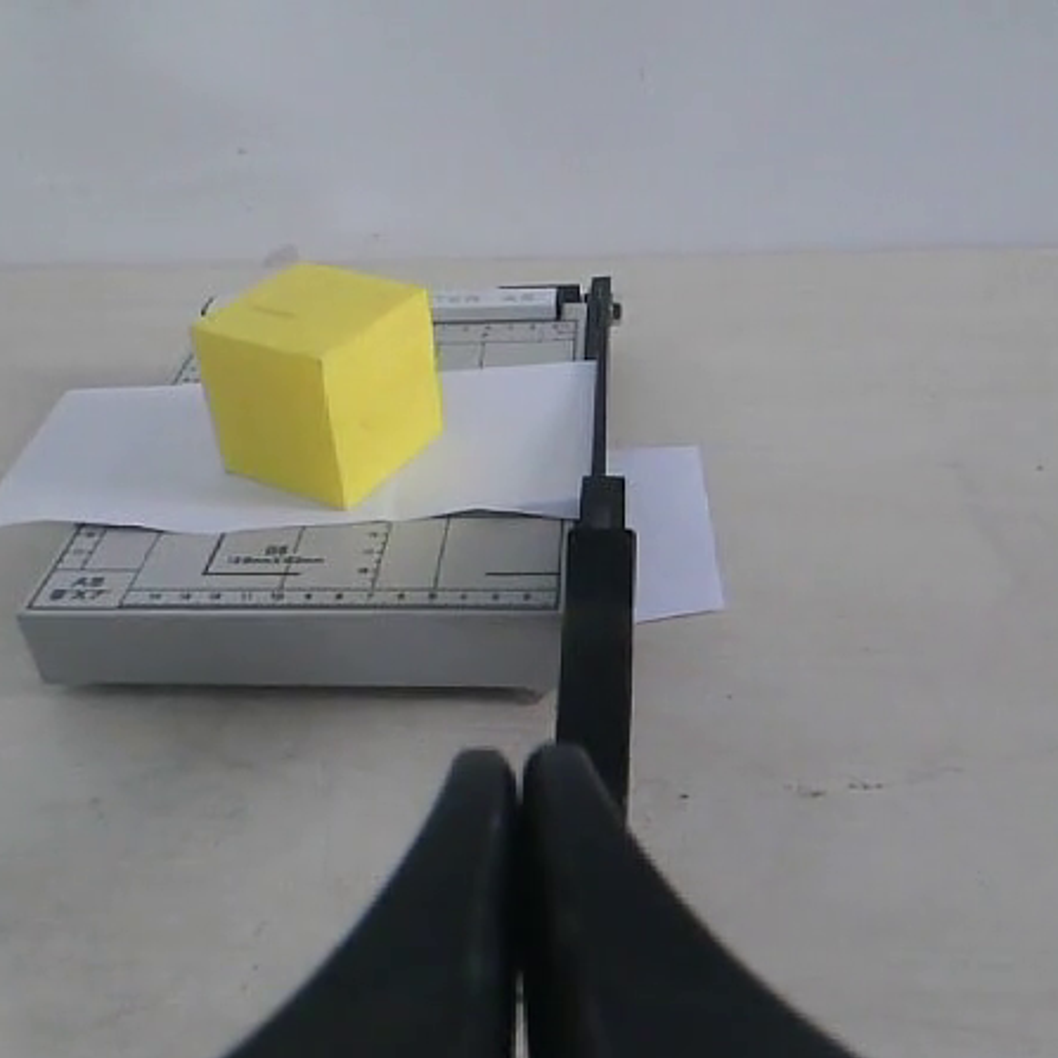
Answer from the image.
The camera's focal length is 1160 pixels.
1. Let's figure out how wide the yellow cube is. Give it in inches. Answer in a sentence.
That'd be about 3.2 in.
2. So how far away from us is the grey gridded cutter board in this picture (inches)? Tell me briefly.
About 14.5 in from the camera.
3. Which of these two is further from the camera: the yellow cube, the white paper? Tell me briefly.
The white paper, I'd say.
